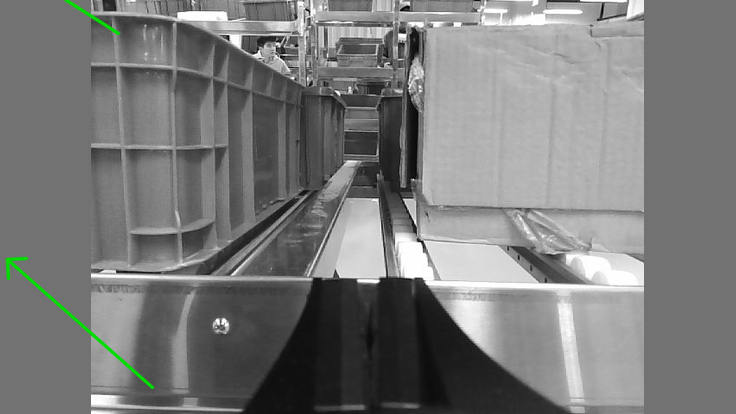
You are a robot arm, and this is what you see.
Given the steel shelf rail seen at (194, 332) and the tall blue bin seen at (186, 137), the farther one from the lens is the tall blue bin.
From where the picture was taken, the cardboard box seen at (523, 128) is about 371 millimeters away.
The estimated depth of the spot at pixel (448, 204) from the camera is 385 millimeters.
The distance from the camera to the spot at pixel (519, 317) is 210 millimeters.
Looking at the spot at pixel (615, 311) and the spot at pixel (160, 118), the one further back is the spot at pixel (160, 118).
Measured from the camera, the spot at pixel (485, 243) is 388 millimeters away.
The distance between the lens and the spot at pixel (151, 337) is 208 millimeters.
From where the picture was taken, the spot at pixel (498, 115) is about 372 millimeters away.
